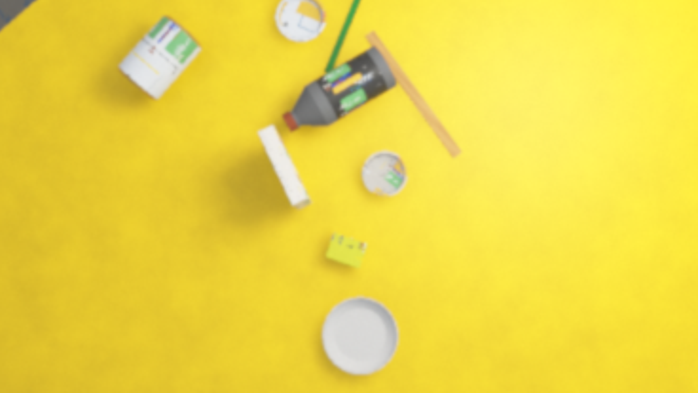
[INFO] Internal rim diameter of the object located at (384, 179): 6.1 centimeters
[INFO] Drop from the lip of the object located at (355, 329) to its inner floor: 1.6 centimeters
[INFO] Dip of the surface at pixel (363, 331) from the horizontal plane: 0°
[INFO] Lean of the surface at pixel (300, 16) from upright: 90°
